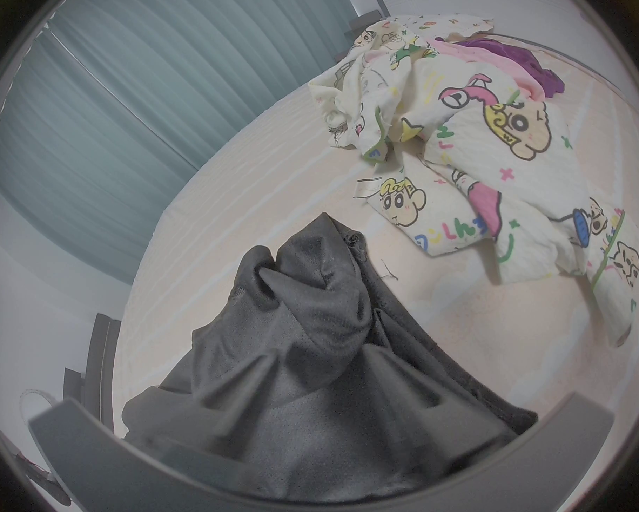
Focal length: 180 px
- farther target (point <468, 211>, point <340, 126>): point <340, 126>
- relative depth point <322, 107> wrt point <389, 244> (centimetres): 5.4
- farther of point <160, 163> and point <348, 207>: point <160, 163>
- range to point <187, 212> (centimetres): 49.8
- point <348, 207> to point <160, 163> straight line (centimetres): 162.2
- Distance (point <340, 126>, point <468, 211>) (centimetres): 21.5
